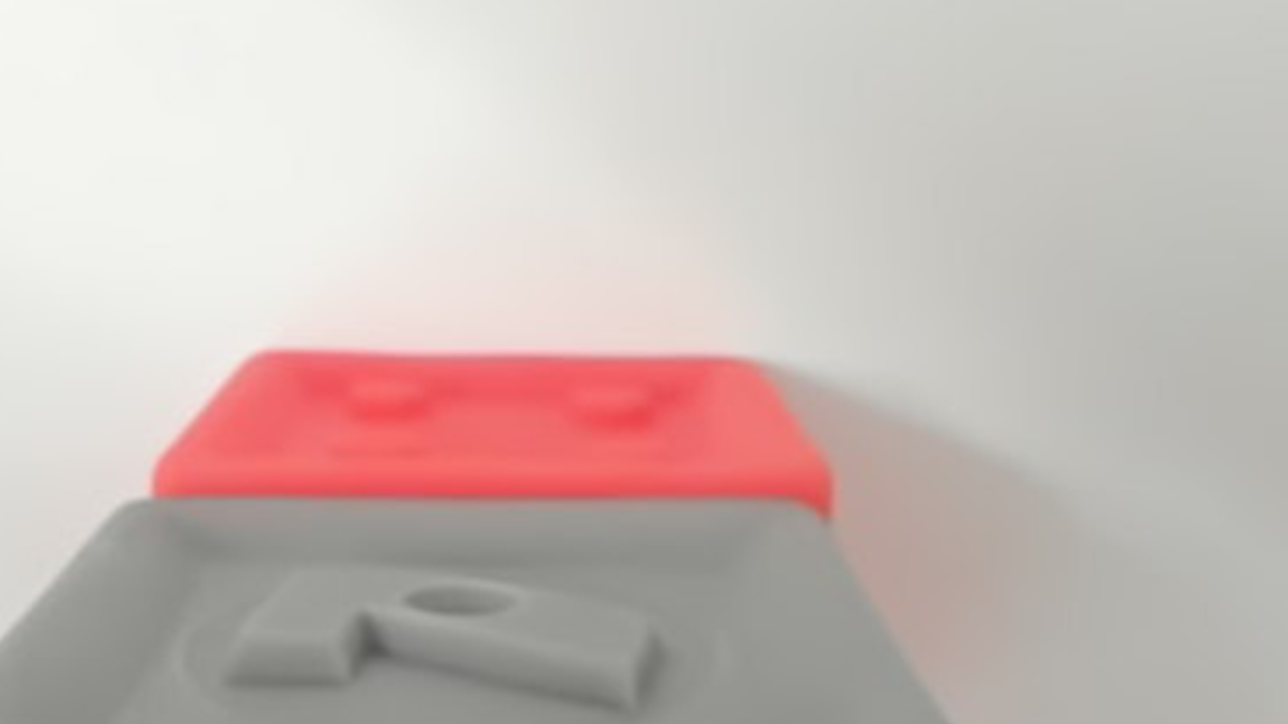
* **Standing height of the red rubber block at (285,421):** 5.0 centimeters.
